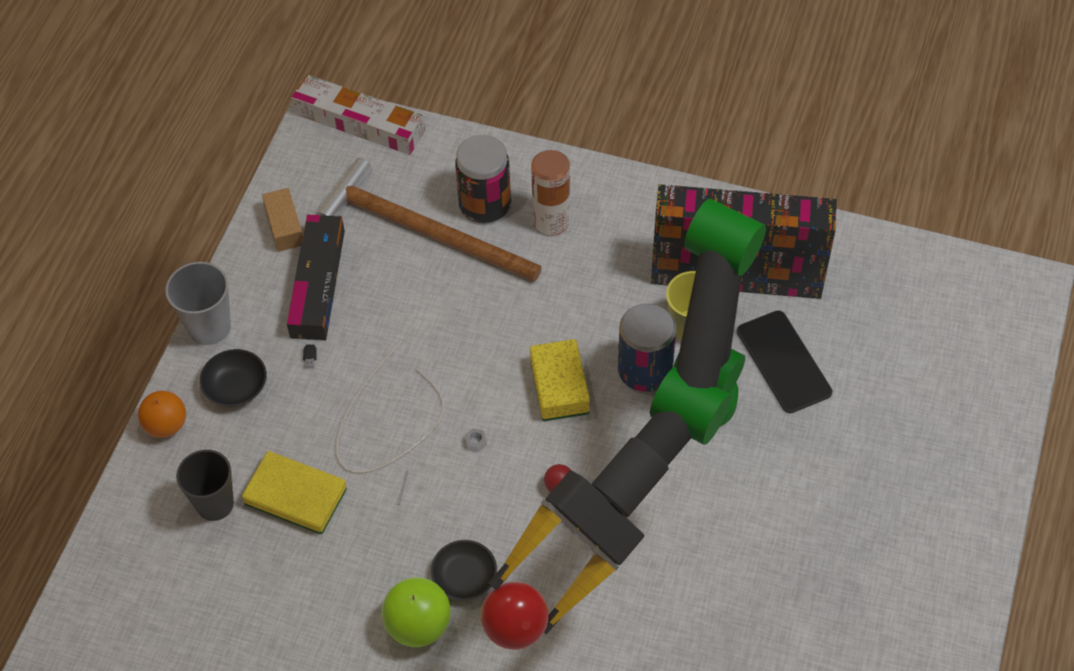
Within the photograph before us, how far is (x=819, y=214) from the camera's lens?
91.47 inches

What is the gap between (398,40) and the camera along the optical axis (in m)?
3.722

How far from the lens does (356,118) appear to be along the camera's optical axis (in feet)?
8.468

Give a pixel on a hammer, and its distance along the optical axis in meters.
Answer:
(420, 222), 2.497 meters

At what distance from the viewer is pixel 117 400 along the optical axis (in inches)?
128.37

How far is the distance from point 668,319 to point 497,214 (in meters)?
0.343

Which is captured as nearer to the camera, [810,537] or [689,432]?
[689,432]

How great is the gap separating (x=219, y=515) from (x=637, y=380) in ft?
1.868

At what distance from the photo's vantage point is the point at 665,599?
2.208 meters

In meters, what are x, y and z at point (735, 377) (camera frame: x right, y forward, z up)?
(0.255, 2.278, -0.053)

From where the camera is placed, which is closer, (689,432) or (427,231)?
(689,432)

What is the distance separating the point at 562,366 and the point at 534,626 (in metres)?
0.477

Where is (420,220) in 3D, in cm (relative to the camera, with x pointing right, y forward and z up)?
(-16.4, 249.8, 16.2)

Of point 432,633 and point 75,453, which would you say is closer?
point 432,633

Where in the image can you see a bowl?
[232, 377]

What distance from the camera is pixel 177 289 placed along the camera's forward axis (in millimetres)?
2385

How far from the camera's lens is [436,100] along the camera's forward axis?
3.633 m

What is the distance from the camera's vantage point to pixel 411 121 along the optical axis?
2577 millimetres

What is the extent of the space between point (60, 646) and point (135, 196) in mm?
1494
